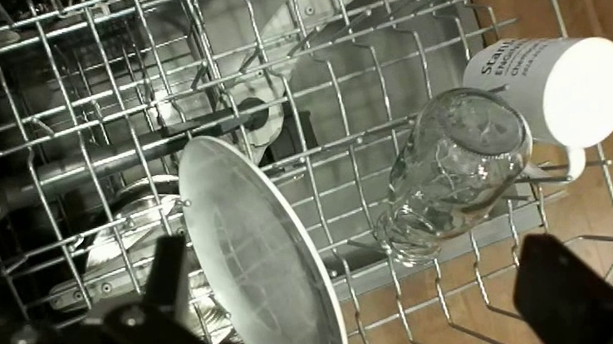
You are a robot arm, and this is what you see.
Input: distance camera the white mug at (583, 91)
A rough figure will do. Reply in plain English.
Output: 19 inches.
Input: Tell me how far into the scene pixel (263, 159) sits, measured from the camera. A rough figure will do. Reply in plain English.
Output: Its depth is about 22 inches.
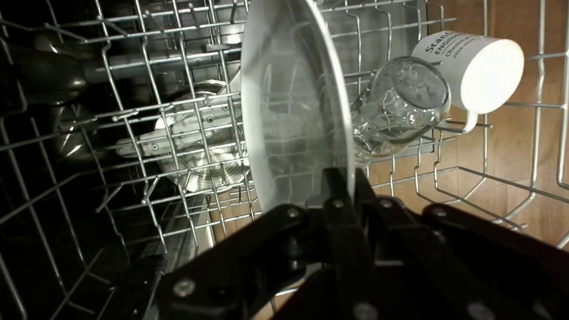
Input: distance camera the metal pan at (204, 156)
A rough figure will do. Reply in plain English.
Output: 17 inches.
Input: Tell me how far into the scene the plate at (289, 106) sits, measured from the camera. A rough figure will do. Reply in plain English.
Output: Its depth is about 9 inches.
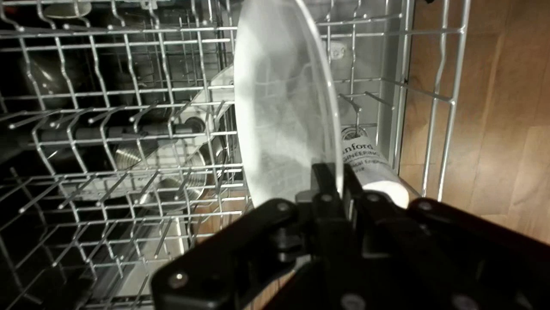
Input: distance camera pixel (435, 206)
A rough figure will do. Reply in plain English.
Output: 5 inches.
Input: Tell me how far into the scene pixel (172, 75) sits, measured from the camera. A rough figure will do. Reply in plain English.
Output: Its depth is about 17 inches.
